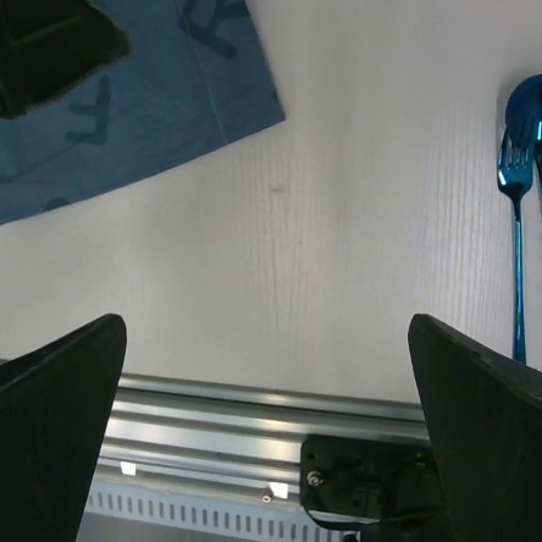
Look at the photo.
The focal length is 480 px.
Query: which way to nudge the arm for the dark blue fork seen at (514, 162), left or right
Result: right
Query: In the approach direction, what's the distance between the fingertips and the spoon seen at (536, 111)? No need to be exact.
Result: 194 mm
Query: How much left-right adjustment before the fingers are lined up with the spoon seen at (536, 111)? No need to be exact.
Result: right 177 mm
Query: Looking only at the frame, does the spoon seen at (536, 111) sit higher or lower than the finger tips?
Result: higher
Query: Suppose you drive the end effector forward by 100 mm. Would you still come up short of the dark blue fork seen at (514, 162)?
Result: yep
